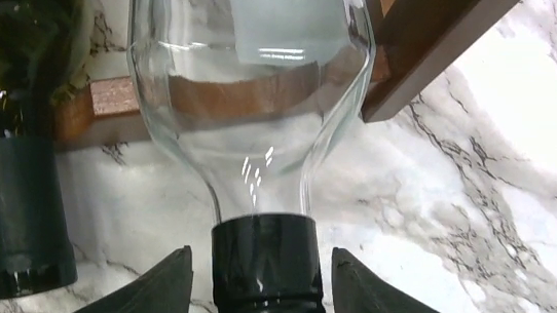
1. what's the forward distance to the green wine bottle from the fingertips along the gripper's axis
5.8 cm.
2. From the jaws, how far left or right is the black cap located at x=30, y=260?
Left 8.5 cm.
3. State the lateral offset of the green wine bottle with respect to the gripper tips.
Left 8.8 cm.
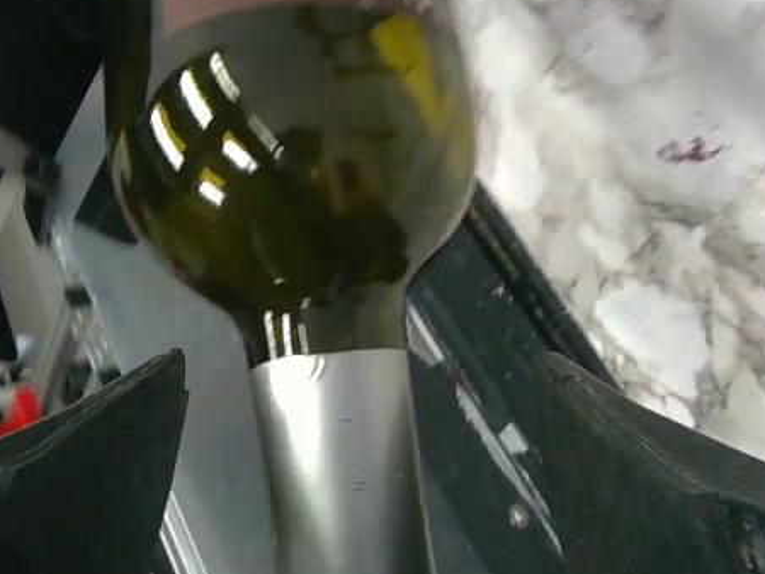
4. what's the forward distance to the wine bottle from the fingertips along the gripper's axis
0.8 cm.
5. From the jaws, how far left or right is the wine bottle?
Left 0.9 cm.
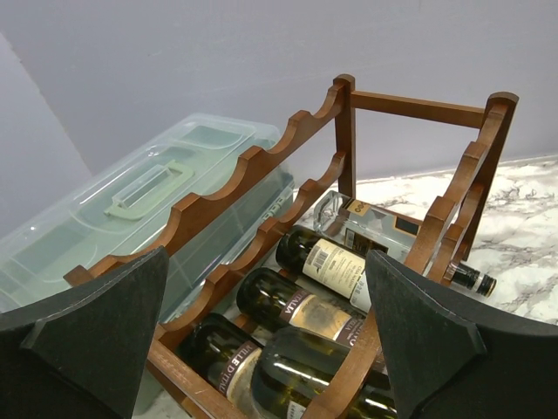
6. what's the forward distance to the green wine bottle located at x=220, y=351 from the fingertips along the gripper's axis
4.9 cm.
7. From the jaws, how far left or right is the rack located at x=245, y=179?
Left 3.3 cm.
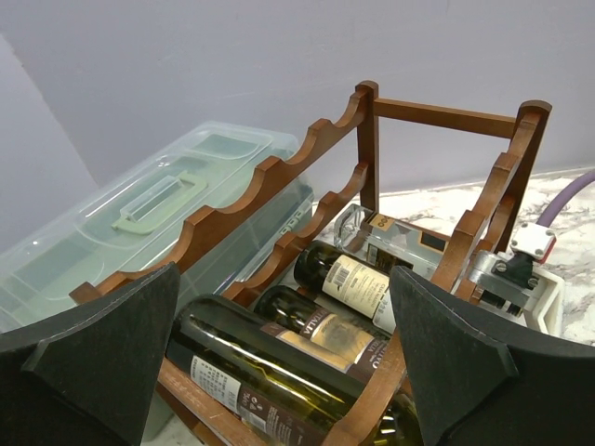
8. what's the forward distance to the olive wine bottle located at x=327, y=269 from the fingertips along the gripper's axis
19.3 cm.
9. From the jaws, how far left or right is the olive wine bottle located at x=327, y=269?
Right 4.4 cm.
